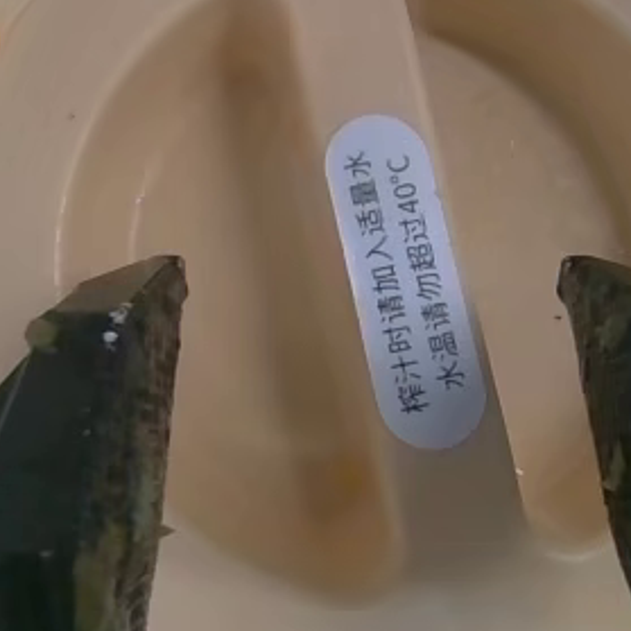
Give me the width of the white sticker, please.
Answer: 12 mm
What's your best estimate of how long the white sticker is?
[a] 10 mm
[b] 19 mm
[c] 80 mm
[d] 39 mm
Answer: d
